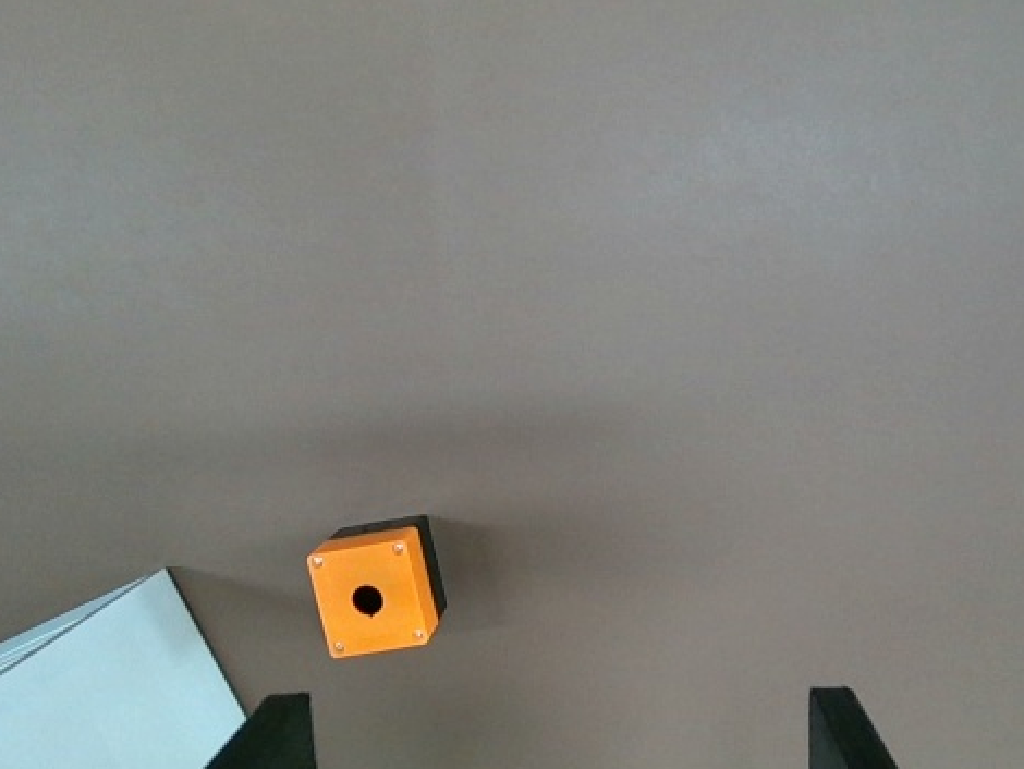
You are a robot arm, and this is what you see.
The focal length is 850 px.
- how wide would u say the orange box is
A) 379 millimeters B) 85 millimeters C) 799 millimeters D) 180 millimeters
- B)
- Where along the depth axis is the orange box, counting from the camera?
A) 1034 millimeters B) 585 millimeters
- B)
